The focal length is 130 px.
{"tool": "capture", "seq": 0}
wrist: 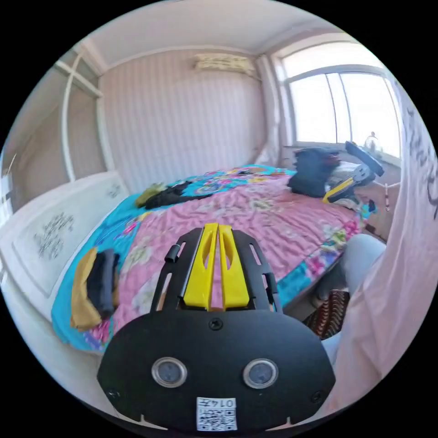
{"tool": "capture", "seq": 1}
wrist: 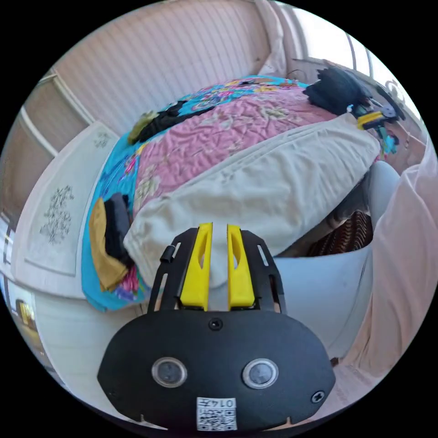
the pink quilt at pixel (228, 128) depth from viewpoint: 0.6 metres
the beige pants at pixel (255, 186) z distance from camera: 0.4 metres
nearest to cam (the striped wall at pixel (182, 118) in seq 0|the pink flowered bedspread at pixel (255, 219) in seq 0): The pink flowered bedspread
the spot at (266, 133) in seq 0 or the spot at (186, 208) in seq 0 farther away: The spot at (266, 133) in seq 0
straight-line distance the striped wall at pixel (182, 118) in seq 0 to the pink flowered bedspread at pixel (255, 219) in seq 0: 2.5 metres
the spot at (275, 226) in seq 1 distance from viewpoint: 0.3 metres
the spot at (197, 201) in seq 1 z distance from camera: 0.4 metres
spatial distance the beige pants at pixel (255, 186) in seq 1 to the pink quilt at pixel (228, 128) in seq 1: 0.5 metres
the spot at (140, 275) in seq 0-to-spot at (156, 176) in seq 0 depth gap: 1.8 metres
